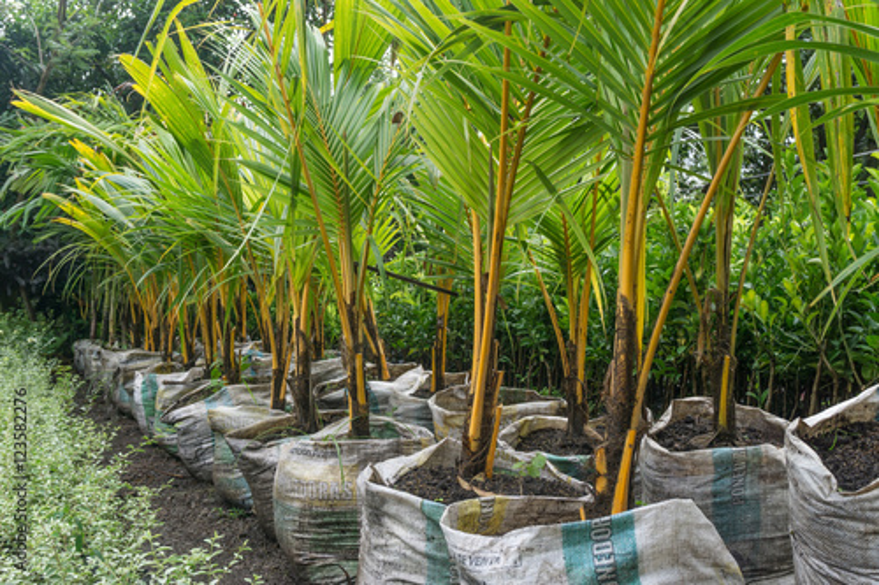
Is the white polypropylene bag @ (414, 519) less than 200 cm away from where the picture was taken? yes
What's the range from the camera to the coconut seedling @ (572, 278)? 201.9 cm
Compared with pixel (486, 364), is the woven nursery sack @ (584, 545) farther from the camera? no
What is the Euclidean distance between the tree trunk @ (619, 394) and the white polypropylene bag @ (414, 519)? 44.4 cm
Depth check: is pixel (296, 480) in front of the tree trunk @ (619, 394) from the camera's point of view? no
